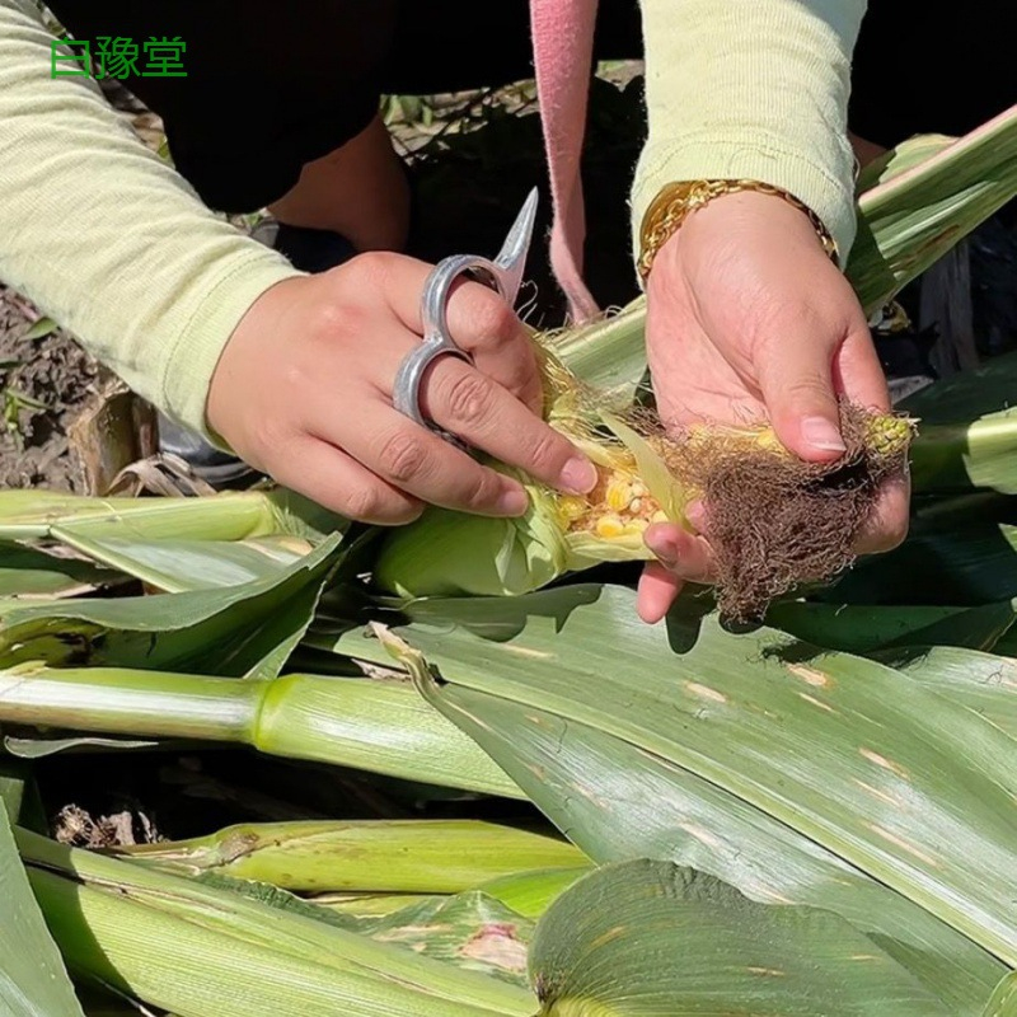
Prompt: In this photo, does the scissors lie less than 200 centimetres from the point the shot was taken from?
Response: Yes.

Prompt: Which is the far one, the sleeve cuff located at (x=746, y=168) or point (x=445, y=15)?
Response: point (x=445, y=15)

Prompt: How far away does the green corn husk located at (x=572, y=519) sit from the point where this was shot (cm)?
Response: 67.6

Prompt: depth from camera for the gold bracelet located at (x=701, y=196)
[cm]
Response: 68.1

Prompt: What's the camera depth reading for point (x=106, y=305) (cm)?
Response: 69.3

Prompt: i need the depth for point (x=427, y=572)
[cm]
Response: 71.4

Prompt: Quick one: depth of point (x=832, y=55) (cm)?
Response: 70.2

Prompt: Give an estimate of the distance between the sleeve cuff located at (x=746, y=168) and the green corn husk located at (x=572, y=519). [cm]
Response: 13.6

